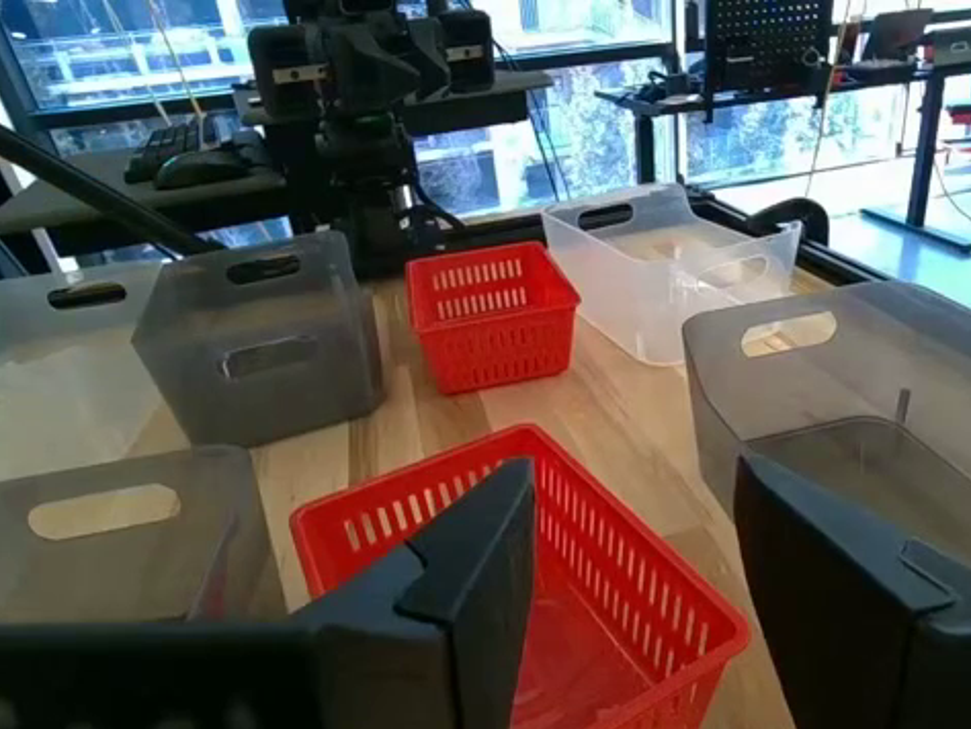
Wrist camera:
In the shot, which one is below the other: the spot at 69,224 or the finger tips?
the finger tips
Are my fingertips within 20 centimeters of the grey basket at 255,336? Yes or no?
no
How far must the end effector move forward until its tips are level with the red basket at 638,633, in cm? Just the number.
10.7
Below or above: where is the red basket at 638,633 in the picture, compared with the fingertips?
below
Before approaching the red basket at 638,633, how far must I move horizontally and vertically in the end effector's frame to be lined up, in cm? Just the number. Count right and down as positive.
[1.3, 12.8]
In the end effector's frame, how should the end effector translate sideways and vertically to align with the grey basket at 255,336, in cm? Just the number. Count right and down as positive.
[-20.1, 6.3]
